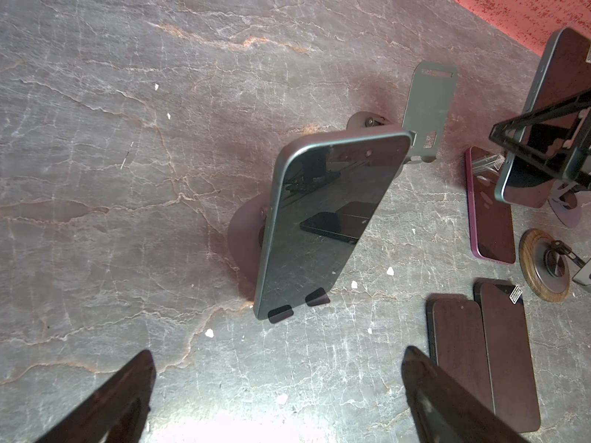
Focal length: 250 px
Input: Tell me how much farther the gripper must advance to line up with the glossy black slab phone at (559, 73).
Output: Roughly 19.6 centimeters.
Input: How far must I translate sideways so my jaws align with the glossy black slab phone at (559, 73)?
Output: Something like 26.1 centimeters to the right.
